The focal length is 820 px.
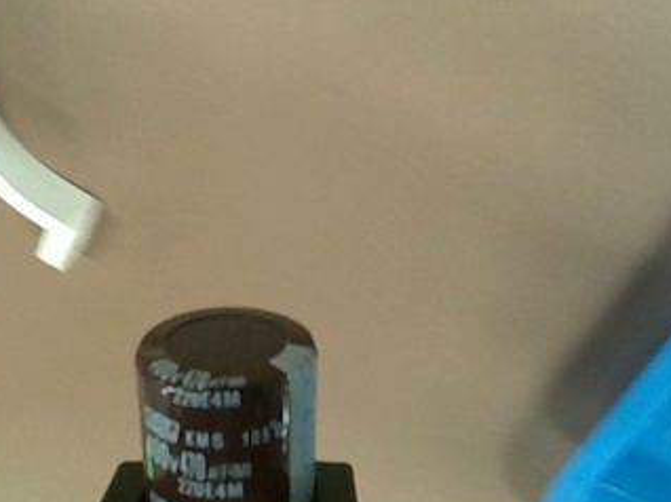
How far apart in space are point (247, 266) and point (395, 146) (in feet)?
0.273

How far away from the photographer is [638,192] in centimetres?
32.4

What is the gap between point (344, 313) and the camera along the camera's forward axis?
36.0 centimetres

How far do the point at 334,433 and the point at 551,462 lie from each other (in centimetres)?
10.1

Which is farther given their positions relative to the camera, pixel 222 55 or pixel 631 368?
pixel 631 368

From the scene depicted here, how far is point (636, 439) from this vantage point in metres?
0.373

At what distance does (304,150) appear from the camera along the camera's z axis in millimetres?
327

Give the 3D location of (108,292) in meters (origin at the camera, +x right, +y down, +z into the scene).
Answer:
(-0.103, 0.018, 0.364)

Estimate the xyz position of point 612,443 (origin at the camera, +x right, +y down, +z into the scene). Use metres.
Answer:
(0.112, 0.078, 0.342)

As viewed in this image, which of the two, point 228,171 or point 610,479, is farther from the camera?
point 610,479

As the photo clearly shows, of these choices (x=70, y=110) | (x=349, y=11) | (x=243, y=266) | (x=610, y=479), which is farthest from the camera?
(x=610, y=479)

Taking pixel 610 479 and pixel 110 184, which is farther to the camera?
pixel 610 479

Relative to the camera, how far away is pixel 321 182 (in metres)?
0.332

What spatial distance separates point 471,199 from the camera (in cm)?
33.1

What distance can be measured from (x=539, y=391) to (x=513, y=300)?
0.048m

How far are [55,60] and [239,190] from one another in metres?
0.090

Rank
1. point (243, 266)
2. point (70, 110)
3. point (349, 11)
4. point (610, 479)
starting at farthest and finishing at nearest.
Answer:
point (610, 479) → point (243, 266) → point (70, 110) → point (349, 11)

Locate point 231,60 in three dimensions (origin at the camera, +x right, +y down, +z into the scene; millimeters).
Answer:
(-40, -74, 312)

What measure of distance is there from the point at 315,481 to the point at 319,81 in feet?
0.643

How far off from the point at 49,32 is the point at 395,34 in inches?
5.30

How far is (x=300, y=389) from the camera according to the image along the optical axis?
0.428ft

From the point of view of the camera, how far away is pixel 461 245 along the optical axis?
1.116 ft

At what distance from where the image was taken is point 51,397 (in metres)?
0.395
